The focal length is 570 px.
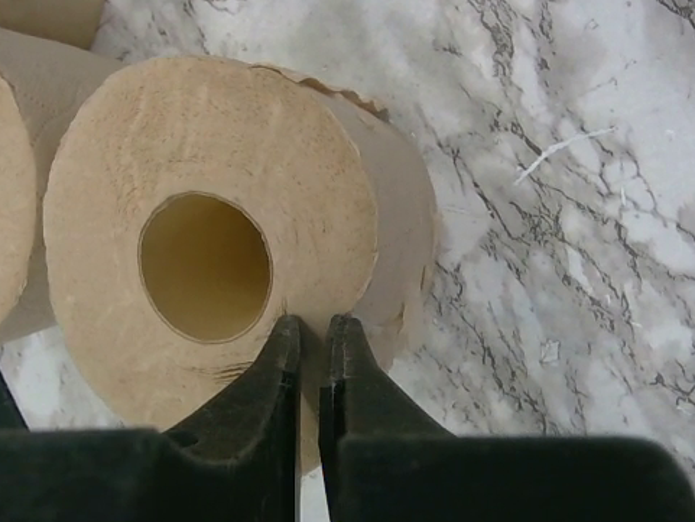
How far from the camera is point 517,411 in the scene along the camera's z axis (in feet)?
0.804

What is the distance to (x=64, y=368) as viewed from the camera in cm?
30.2

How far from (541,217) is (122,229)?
0.521 feet

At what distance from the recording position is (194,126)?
0.145 metres

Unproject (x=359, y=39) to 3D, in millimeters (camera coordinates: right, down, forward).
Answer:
(5, -92, 236)

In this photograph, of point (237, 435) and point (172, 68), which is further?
point (172, 68)

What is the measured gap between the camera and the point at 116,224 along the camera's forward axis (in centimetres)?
15.5

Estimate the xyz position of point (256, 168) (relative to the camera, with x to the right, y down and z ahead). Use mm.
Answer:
(-23, -23, 143)

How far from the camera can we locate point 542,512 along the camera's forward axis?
32 mm

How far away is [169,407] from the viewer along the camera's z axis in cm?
16.2

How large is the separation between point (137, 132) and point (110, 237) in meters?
0.030

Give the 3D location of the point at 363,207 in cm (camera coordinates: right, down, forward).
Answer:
(0.4, -1.3, 13.7)

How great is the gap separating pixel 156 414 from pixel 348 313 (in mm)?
66

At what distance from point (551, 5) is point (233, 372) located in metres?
0.179

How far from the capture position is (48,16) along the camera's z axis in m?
0.236

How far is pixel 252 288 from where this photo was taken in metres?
0.168

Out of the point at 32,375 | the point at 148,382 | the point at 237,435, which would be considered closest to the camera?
the point at 237,435

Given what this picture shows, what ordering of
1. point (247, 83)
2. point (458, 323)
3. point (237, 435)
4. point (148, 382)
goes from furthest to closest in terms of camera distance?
point (458, 323), point (148, 382), point (247, 83), point (237, 435)

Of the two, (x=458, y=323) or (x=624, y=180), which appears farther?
(x=458, y=323)

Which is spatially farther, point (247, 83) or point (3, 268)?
point (3, 268)

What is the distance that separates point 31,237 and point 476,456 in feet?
0.544

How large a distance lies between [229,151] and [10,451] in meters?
0.117

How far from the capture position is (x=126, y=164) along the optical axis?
0.497 ft
